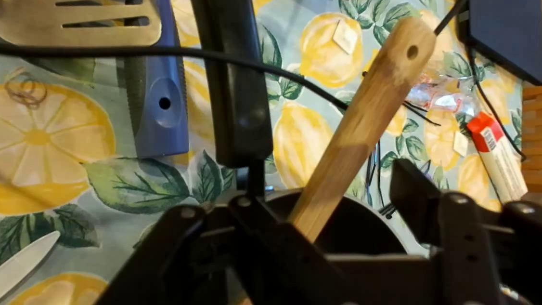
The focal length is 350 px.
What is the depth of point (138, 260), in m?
0.093
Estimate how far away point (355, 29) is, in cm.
34.8
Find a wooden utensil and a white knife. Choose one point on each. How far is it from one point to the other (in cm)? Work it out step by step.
Wooden utensil: pixel (317, 207), depth ~ 17.5 cm
White knife: pixel (13, 270), depth ~ 18.0 cm
Offset across the image ~ 15.8 cm
Depth offset = 18.0 - 17.5 = 0.5 cm
Distance = sqrt(offset across the image**2 + depth offset**2) = sqrt(15.8**2 + 0.5**2) = 15.8 cm
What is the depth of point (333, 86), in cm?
32.3
